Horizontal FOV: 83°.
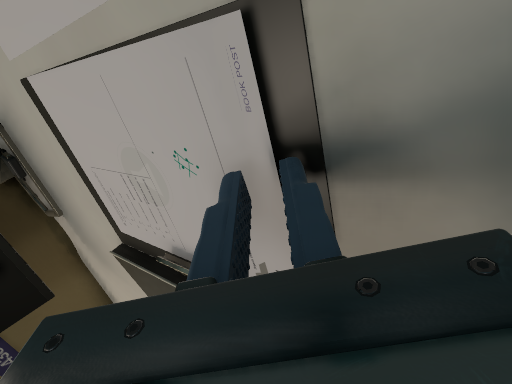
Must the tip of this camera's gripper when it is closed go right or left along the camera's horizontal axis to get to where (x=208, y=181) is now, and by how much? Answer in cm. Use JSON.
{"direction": "left", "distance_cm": 3.9}

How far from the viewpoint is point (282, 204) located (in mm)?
173

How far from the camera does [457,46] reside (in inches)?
3.65

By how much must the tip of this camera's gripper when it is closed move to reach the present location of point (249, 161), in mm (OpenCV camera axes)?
(-8, -13, 23)

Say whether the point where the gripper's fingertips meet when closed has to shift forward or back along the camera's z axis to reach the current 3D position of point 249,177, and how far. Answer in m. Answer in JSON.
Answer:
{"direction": "forward", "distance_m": 0.031}

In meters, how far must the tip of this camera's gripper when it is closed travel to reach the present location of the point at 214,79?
0.061

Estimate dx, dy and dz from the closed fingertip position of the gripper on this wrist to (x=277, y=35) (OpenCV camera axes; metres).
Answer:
(0.005, -0.061, -0.029)

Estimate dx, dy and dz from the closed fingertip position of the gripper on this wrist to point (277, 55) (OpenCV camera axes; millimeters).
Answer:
(5, -55, -24)

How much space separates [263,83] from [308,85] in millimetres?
24

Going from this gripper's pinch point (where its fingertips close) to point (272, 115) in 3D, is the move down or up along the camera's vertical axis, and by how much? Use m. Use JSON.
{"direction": "up", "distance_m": 0.033}

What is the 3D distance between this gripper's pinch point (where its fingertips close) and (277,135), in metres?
0.025

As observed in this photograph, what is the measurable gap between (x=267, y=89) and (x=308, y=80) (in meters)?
0.023

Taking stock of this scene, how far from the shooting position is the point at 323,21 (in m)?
0.111

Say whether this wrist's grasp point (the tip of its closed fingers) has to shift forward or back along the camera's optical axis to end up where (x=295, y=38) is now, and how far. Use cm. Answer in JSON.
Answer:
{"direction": "back", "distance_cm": 3.3}

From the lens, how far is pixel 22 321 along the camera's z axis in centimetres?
66.6

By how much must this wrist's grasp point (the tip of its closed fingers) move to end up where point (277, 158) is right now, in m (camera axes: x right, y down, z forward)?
(0.007, -0.013, 0.009)

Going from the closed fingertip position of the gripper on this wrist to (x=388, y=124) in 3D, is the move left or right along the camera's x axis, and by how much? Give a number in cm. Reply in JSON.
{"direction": "right", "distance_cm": 4.9}

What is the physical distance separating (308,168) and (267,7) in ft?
0.248

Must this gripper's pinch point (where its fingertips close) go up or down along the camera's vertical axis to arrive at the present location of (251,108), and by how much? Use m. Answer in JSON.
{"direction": "up", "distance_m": 0.037}

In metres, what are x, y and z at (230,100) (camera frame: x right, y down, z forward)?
(-0.014, -0.050, 0.158)
